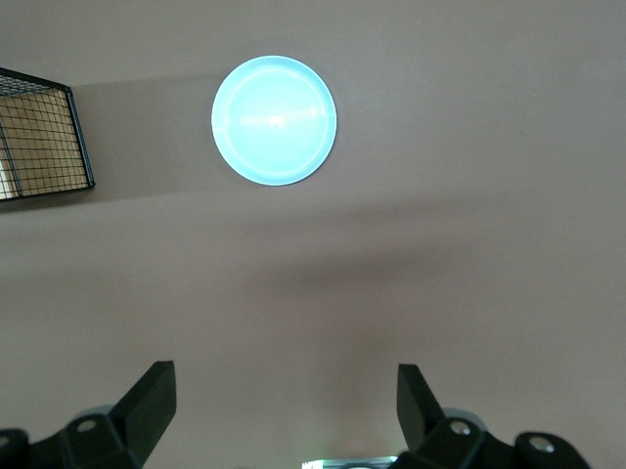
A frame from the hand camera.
Input: Let me know the depth of the plate. Use centimetres. Digits only.
Output: 57.2
Input: For a two-finger grasp, how wide is the plate? Use centimetres. Digits only.
Output: 18.7
